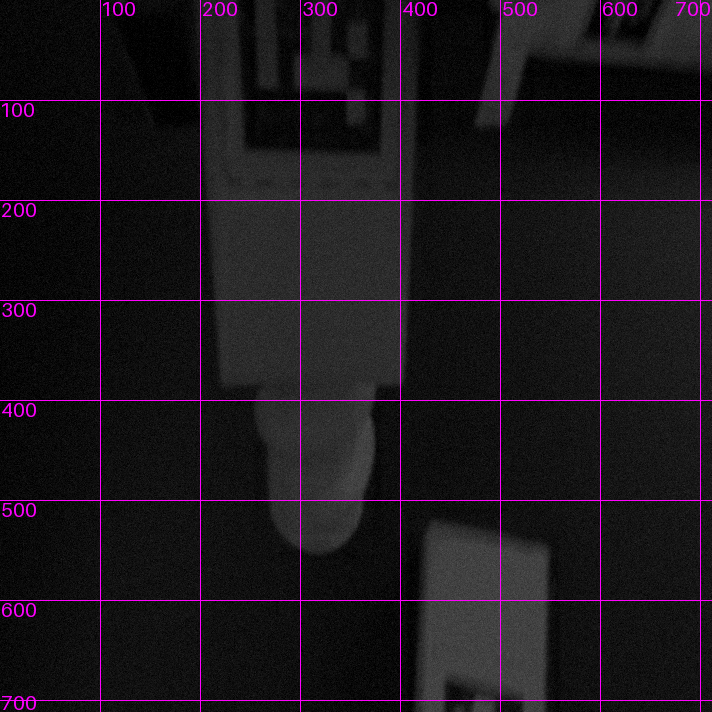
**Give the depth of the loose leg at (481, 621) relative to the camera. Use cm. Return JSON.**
{"answer_cm": 13}

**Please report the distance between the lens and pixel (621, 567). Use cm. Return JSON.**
{"answer_cm": 16}

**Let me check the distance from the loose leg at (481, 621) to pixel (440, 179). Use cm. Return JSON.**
{"answer_cm": 9}

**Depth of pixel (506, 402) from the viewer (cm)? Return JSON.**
{"answer_cm": 17}

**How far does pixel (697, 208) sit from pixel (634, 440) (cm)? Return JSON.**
{"answer_cm": 5}

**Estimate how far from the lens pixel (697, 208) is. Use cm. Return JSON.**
{"answer_cm": 17}

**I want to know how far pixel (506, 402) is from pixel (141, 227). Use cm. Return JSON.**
{"answer_cm": 14}

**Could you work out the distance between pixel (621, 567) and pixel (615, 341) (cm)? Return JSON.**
{"answer_cm": 4}

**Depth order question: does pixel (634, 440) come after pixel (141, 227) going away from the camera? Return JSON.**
{"answer": false}

